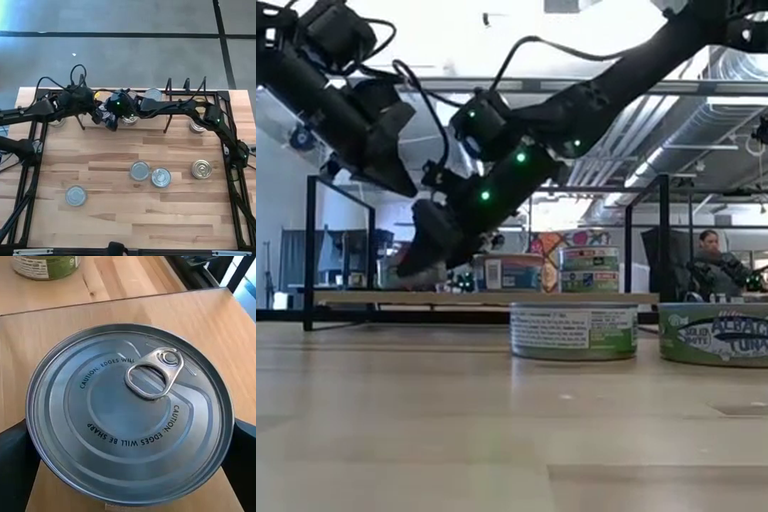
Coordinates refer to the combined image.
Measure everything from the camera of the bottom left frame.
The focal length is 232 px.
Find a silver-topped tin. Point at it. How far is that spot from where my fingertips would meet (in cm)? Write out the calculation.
Where the fingertips would meet: pixel (130, 423), depth ~ 10.9 cm
Silver-topped tin: pixel (129, 412), depth ~ 8.2 cm
Forward = object depth - fingertip depth = 8.2 - 10.9 = -2.7 cm
Right of the fingertips ~ -0.3 cm
Down from the fingertips ~ -0.8 cm
Straight-line distance = sqrt(forward**2 + right**2 + down**2) = sqrt((-2.7)**2 + (-0.3)**2 + (-0.8)**2) = 2.8 cm
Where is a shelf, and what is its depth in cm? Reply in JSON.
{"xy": [190, 320], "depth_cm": 18.4}
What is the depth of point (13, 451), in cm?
7.6
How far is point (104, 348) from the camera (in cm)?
9.3
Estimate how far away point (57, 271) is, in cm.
25.4
